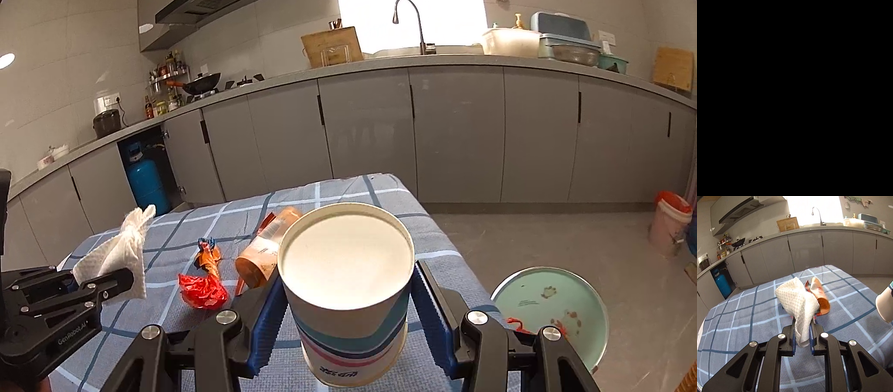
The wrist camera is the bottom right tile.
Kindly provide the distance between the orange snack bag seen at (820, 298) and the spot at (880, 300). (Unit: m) 0.159
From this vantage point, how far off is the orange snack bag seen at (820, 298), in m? 0.248
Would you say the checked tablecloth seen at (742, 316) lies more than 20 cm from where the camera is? Yep.
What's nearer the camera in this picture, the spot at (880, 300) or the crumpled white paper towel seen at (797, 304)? crumpled white paper towel seen at (797, 304)
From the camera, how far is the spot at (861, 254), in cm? 95.5
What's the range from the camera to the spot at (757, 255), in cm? 123.9
